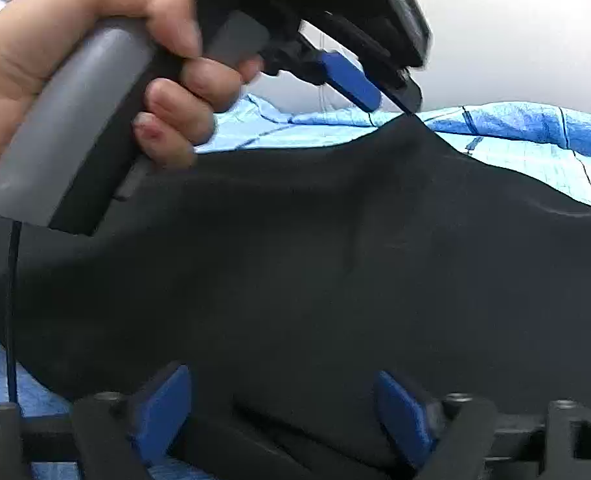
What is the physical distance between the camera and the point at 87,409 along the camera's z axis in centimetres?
8.4

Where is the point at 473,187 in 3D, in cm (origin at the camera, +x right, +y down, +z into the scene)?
(10.3, -3.1, 26.7)

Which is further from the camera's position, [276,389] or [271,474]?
[276,389]

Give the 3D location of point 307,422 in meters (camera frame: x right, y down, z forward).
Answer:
(0.004, 0.051, 0.130)

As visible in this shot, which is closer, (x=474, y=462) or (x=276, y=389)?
(x=474, y=462)

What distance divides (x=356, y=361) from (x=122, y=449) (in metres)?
0.097

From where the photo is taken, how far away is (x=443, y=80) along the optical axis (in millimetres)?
539

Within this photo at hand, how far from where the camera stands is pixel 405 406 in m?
0.103

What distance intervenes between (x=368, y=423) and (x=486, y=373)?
0.046 m

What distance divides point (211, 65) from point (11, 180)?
0.083m

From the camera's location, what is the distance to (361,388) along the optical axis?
14.2 centimetres

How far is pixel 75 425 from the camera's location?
0.254ft

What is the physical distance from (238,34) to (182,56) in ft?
0.104

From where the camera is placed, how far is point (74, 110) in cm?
14.4

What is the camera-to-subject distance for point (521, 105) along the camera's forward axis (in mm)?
474

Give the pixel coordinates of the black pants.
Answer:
(356,264)

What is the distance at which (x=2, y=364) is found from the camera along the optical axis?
0.688 feet

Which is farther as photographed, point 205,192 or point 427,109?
point 427,109
